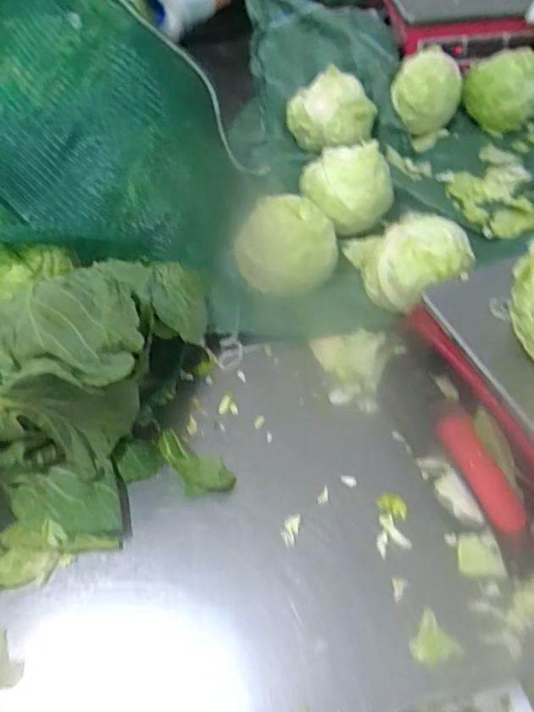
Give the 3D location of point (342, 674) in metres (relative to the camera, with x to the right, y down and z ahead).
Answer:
(0.056, 0.237, 0.417)

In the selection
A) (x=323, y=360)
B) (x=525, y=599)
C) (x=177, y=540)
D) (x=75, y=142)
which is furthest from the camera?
(x=75, y=142)

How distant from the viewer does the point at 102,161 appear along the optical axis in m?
0.693

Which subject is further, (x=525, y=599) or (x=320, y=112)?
(x=320, y=112)

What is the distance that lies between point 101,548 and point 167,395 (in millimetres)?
169

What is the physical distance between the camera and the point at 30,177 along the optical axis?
695mm

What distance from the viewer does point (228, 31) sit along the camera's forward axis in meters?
1.223

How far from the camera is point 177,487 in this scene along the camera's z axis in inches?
20.82

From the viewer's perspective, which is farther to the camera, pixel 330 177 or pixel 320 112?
pixel 320 112

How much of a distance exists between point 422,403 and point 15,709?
0.425m

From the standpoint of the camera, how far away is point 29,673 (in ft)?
1.420

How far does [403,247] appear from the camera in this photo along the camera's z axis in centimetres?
59.5

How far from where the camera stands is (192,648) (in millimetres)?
441

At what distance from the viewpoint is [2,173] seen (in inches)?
27.25

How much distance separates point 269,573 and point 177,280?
304 mm

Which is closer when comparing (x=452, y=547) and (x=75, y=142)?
(x=452, y=547)

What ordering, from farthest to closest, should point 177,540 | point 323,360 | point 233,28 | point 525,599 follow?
point 233,28 > point 323,360 > point 177,540 > point 525,599

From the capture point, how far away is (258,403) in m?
0.588

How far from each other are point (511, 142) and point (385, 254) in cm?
47.1

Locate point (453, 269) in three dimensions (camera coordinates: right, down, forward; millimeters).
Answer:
(190, -88, 572)

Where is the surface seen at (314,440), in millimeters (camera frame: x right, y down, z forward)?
(47, 83, 553)

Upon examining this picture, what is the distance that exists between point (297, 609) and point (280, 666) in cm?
4.3

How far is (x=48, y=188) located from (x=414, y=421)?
1.709ft
